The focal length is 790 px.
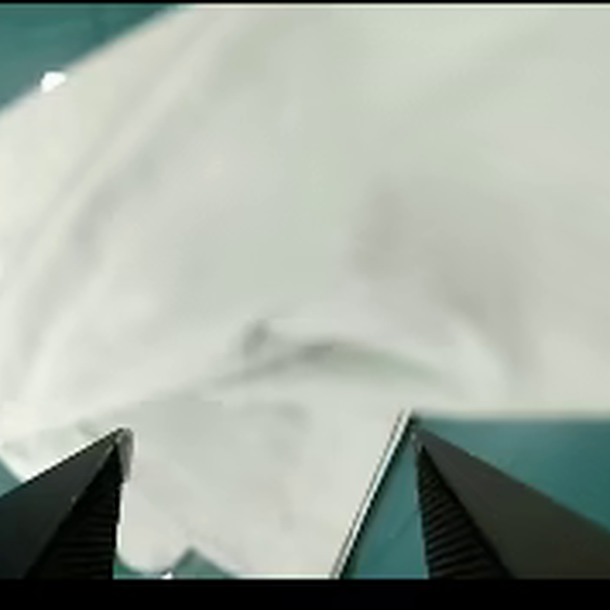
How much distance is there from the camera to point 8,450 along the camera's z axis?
18.80 inches

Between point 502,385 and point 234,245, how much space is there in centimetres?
12.0

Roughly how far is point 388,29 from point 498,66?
1.53 inches

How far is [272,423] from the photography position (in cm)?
34.6

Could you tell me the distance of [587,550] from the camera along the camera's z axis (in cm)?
11.6

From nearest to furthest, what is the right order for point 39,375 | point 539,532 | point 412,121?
point 539,532
point 412,121
point 39,375

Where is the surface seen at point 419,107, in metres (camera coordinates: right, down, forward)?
(0.037, -0.065, 0.267)

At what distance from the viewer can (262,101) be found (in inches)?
11.73

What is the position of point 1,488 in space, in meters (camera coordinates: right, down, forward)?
(-0.200, 0.121, 0.499)

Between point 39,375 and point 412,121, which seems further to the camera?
point 39,375

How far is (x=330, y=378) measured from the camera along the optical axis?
32.1cm

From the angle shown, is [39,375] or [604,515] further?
[39,375]

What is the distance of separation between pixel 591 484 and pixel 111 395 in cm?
23.6

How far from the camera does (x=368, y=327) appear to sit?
0.303 metres

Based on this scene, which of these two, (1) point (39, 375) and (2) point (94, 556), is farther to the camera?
(1) point (39, 375)

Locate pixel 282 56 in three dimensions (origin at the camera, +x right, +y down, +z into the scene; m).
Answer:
(-0.008, -0.090, 0.288)

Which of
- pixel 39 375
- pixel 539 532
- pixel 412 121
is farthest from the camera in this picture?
pixel 39 375

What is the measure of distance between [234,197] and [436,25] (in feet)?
0.337

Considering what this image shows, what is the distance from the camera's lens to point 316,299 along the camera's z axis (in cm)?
31.2

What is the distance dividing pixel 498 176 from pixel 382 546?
0.164m

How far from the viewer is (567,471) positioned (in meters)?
0.279

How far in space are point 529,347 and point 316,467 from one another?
113 millimetres

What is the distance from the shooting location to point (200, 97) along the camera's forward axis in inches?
12.28
